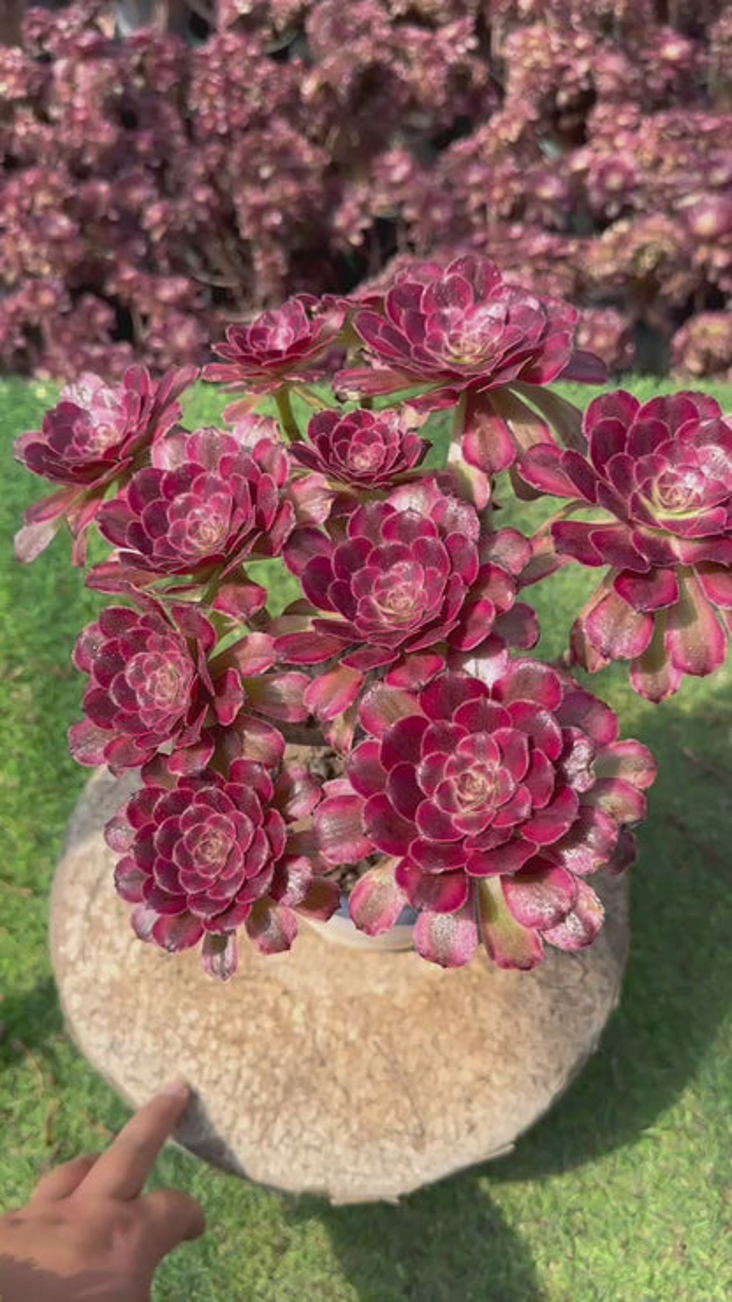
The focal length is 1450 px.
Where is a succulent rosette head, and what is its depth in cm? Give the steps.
Position in the image: (488, 811)
Edges: (326, 857), (650, 759)
Apparent size = √((650 - 326)² + (857 - 759)²) = 338 px
Physical size ≈ 15.5 cm
Distance = focal length × physical size / apparent size = 1450 × 15.5 / 338 = 66.5 cm
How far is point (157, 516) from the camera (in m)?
0.703
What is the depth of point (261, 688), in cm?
71.9
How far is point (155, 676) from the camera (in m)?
0.697
